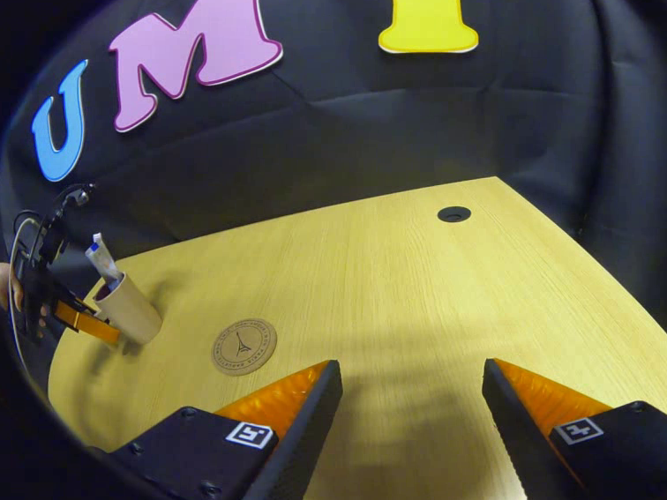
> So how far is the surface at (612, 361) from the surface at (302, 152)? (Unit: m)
roughly 0.548 metres
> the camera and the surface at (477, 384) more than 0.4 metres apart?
no
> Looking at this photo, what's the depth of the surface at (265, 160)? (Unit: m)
roughly 0.491 metres
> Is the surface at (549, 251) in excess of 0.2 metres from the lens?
yes
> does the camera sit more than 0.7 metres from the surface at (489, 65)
no
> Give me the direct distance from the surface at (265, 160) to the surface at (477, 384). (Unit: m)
roughly 0.497 metres
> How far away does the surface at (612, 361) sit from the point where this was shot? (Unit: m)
roughly 0.131 metres
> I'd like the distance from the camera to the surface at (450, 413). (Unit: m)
roughly 0.169 metres
